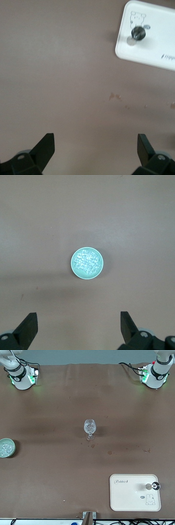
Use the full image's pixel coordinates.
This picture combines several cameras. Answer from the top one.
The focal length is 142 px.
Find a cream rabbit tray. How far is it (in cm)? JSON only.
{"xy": [169, 32], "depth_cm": 55.4}
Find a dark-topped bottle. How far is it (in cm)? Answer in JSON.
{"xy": [137, 33], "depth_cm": 52.9}
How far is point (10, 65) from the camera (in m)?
0.576
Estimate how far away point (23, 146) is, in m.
0.630
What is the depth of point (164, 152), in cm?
63.1
